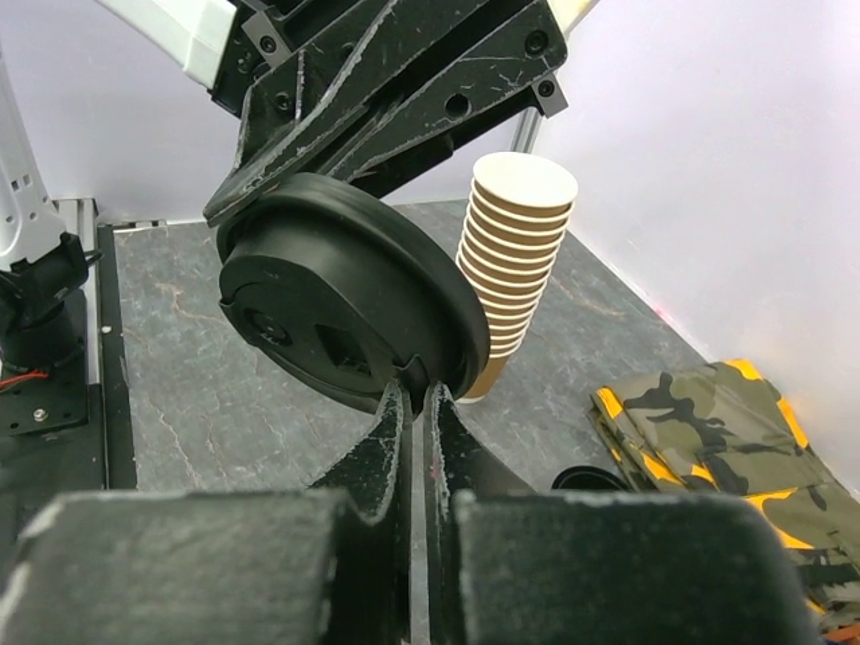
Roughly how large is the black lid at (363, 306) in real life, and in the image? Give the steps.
Real size: about 7.8 cm
Edge pixels: (241, 217), (469, 385)
Apparent size = sqrt((469 - 241)^2 + (385 - 217)^2) = 283 px
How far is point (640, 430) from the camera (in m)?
0.56
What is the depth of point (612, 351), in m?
0.71
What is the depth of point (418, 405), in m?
0.12
